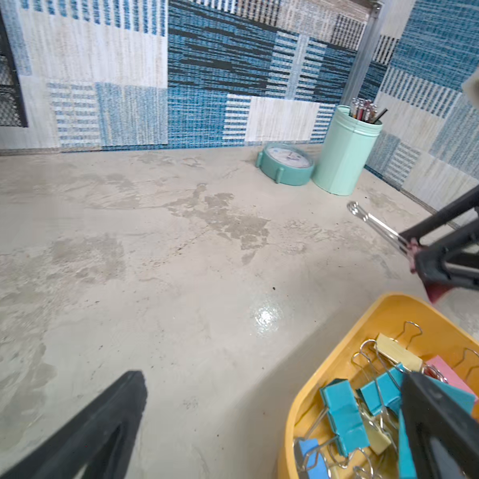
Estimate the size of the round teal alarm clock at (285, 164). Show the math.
Physical span ≈ 12.2 cm
Opposite edges: (258, 154), (311, 175)
Apparent span = √((311 − 258)² + (175 − 154)²) = 57 px
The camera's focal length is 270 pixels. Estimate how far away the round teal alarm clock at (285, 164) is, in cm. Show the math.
Distance = focal length × physical span / apparent span = 270 × 12.2 / 57 = 57.8 cm
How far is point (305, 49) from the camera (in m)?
0.676
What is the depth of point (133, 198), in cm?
42.0
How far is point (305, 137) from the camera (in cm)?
84.3
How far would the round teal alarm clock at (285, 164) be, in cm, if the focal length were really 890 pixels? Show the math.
Distance = focal length × physical span / apparent span = 890 × 12.2 / 57 = 190.5 cm
